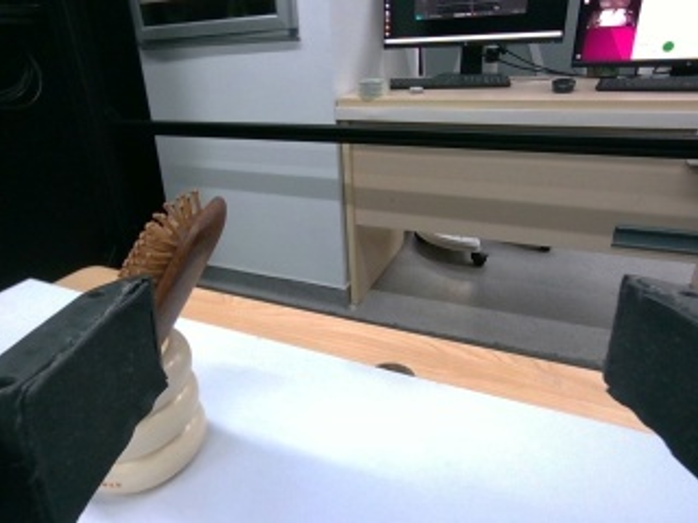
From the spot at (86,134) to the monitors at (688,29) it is 1.76 meters.
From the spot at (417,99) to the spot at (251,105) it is 0.55 meters.
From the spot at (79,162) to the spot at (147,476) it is 1.52 meters.
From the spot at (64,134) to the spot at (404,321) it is 1.29 meters.
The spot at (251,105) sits 1.53 meters from the camera.
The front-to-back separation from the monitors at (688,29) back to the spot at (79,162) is 0.27 meters.
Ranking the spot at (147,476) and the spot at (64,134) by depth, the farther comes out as the spot at (64,134).
